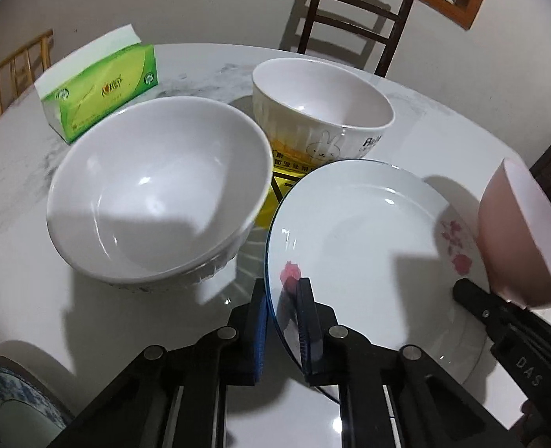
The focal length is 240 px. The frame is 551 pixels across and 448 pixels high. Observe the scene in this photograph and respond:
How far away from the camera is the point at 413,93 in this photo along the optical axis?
36.6cm

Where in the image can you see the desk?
(17, 201)

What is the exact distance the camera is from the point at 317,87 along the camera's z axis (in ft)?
0.665

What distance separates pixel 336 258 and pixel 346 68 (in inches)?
14.53

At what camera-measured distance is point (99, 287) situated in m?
0.118

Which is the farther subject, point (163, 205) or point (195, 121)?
point (163, 205)

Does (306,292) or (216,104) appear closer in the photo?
(306,292)

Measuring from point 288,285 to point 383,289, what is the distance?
2.75 inches

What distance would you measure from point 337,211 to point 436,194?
93 millimetres

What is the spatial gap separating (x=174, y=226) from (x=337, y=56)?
1.000 m

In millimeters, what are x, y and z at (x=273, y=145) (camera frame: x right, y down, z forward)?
(-2, -58, 173)

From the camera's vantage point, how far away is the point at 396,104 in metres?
0.311

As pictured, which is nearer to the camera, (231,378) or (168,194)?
(231,378)

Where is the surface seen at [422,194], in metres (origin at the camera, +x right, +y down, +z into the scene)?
(0.121, -0.024, 0.171)

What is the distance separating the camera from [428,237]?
0.167 m

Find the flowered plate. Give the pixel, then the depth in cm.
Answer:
(367, 240), 16.0 cm

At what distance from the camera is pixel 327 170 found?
0.157 meters

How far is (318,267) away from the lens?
5.64 inches

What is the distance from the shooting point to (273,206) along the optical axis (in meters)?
0.169
